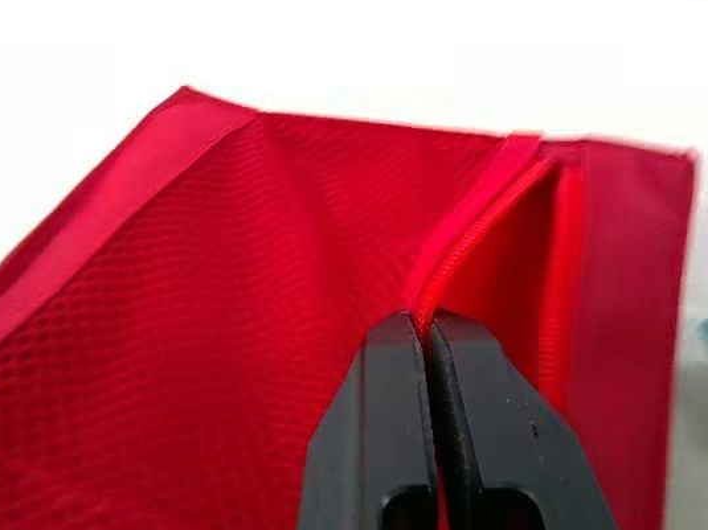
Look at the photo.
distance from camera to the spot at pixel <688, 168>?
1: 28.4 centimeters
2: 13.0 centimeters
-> 2
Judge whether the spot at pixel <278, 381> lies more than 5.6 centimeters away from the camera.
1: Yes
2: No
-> 1
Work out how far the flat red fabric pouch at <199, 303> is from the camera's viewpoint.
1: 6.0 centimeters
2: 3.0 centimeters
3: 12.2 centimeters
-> 3
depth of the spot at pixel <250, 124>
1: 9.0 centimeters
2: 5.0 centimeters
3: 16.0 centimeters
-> 3
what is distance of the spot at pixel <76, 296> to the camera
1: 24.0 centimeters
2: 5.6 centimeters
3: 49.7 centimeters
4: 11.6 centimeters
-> 4
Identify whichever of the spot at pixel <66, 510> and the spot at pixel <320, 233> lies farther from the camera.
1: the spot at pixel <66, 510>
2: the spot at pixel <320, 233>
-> 2
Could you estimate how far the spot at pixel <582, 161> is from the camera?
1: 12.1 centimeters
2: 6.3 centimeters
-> 1
